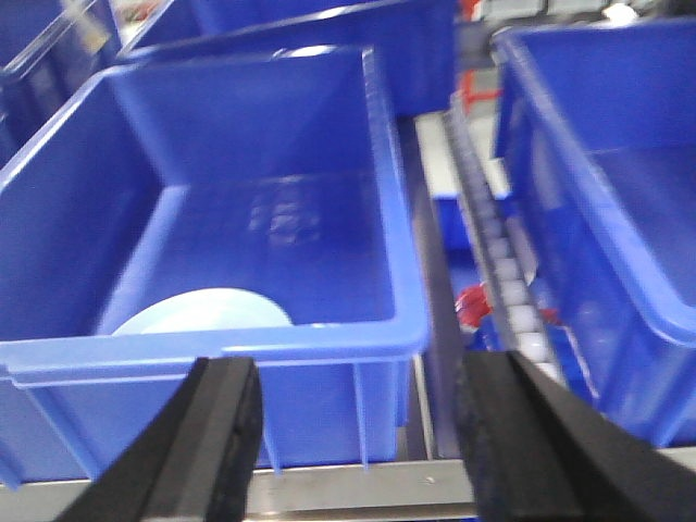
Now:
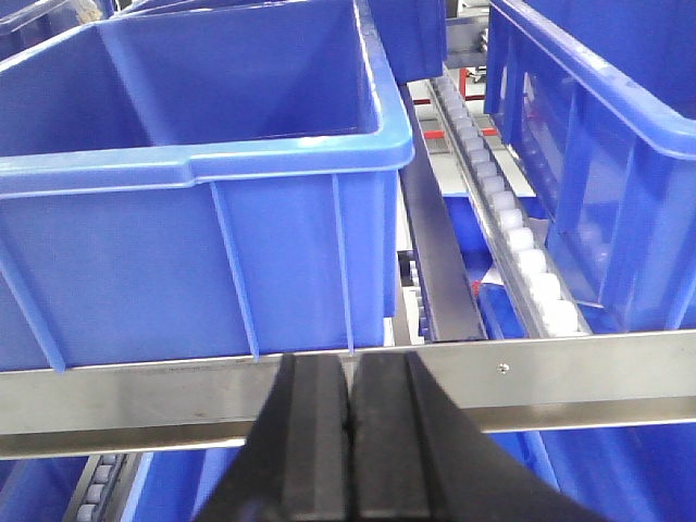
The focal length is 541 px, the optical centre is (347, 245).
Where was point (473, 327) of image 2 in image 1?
hidden
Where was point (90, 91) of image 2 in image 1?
[104, 151]
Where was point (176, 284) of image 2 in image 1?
hidden
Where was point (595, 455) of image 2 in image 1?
hidden
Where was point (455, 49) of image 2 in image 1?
[464, 50]
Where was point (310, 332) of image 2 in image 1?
[328, 453]
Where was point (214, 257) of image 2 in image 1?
hidden
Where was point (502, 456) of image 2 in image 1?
on the gripper
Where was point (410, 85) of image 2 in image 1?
[417, 115]
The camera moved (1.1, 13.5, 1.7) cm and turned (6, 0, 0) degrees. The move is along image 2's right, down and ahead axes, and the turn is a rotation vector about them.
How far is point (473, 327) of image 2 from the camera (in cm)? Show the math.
Same point in image 1: hidden, so can't triangulate
Depth by eye ≈ 37.3 cm
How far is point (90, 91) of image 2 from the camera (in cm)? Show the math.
Same point in image 1: (104, 151)
Lens distortion: small
Corrected for the turn = (104, 151) rotated by (-6, 0, 0) degrees = (107, 209)
Shift in y = 209 − 91 = 118 px
Pixels from centre = 209 − 245 = -36 px
Depth = (focal length × move down − pixels from centre × move ahead) ÷ shift = (541 × 13.5 − (-36) × 1.7) ÷ 118 = (7303.5 − (-61.2)) ÷ 118 = 7364.7 ÷ 118 = 62.4 cm
